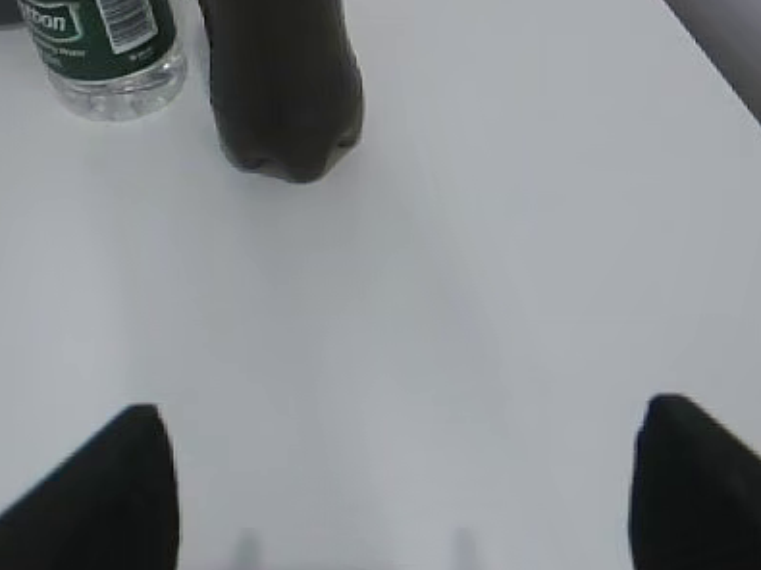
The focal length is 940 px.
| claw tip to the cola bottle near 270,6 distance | 22.2 centimetres |
